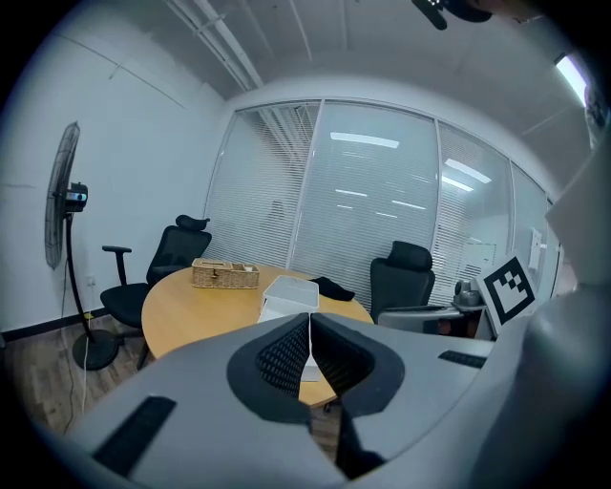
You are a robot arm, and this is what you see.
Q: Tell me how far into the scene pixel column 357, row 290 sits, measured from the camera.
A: around 1024 mm
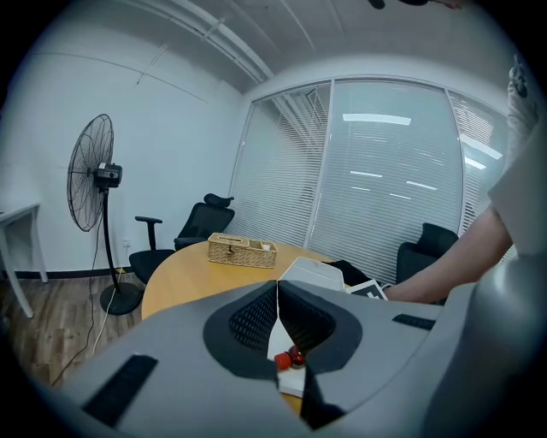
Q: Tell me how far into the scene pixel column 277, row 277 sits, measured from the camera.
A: around 503 mm
